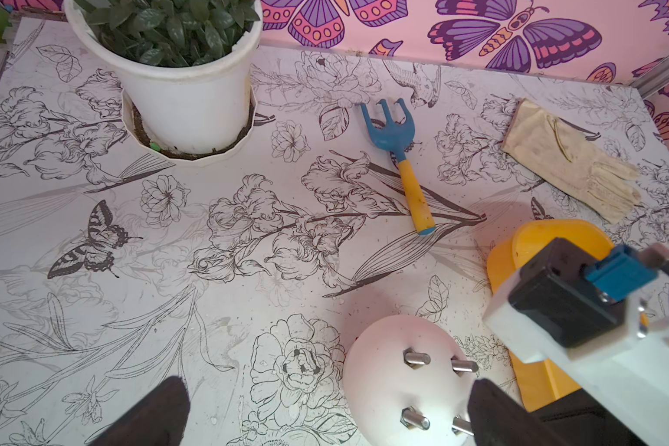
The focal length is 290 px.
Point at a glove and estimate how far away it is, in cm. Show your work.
Location: (542, 141)
Edge pixels: (511, 122), (637, 203)
Span in pixels = √((637 - 511)² + (203 - 122)²) = 150 px
Real span ≈ 25.1 cm
Depth = focal length × real span / span in pixels = 290 × 25.1 / 150 = 48.5 cm
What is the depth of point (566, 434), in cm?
15.2
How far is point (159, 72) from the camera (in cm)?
24.5
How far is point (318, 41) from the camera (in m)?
0.501
